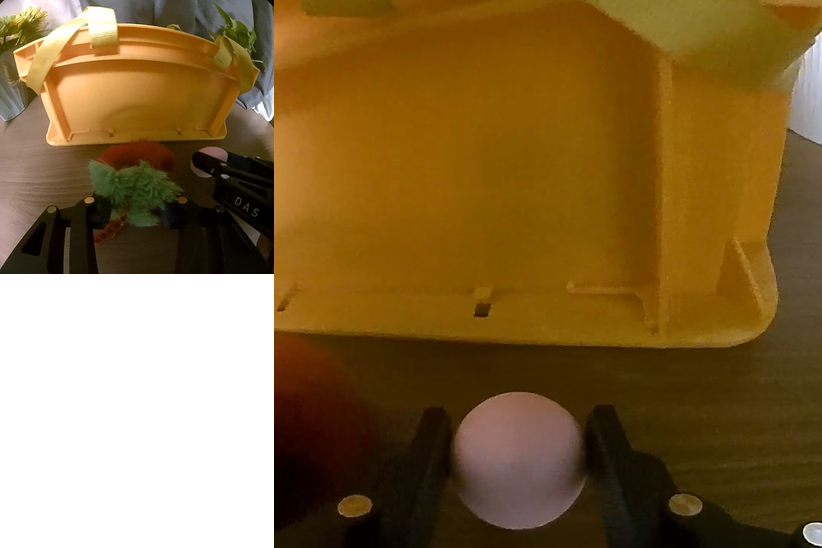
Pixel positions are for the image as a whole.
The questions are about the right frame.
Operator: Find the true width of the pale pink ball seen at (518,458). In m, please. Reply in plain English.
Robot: About 0.031 meters across.
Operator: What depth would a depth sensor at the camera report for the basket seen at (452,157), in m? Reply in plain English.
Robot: The camera is 0.110 meters from the basket seen at (452,157).
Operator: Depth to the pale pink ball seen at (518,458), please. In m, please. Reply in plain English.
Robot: About 0.097 meters from the camera.
